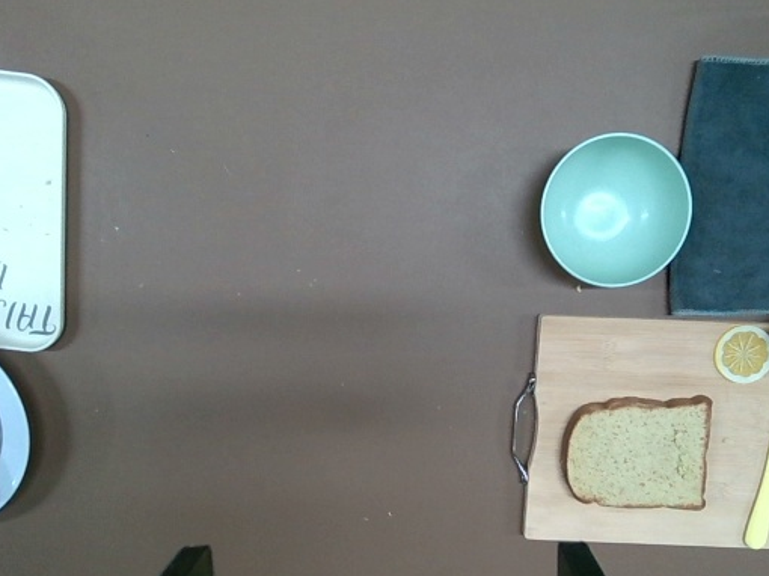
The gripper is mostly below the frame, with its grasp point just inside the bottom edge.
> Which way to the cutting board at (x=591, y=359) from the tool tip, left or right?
right
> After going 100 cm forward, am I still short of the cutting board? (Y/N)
N
